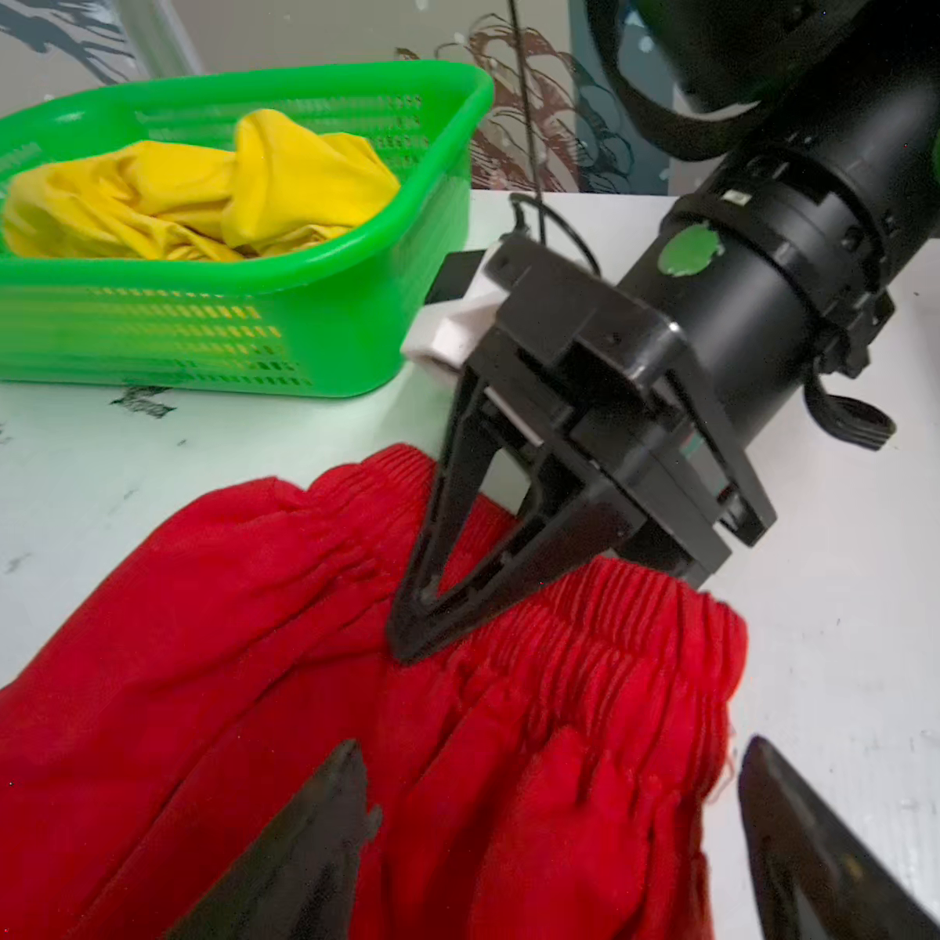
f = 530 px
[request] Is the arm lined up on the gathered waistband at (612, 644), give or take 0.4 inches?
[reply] no
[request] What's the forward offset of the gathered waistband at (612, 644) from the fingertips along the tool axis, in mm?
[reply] 39
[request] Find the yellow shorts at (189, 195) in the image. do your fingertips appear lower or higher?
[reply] lower
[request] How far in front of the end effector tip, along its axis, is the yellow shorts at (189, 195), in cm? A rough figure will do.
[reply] 24
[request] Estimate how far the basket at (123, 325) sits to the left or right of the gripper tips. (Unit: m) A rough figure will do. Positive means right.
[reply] -0.21
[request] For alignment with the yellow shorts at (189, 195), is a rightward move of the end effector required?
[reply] no
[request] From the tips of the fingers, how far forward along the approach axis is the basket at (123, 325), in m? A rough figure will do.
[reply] 0.21
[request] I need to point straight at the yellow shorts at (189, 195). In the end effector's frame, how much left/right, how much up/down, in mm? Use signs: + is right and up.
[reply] -177, 79
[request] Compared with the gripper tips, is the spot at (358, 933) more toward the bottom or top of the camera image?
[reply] bottom
